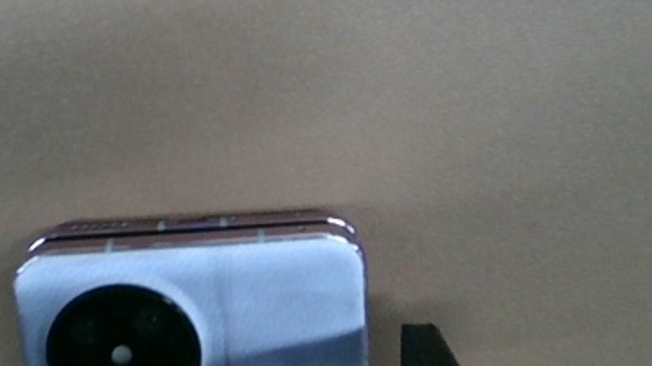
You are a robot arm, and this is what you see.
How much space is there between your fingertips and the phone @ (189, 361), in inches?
0.9in
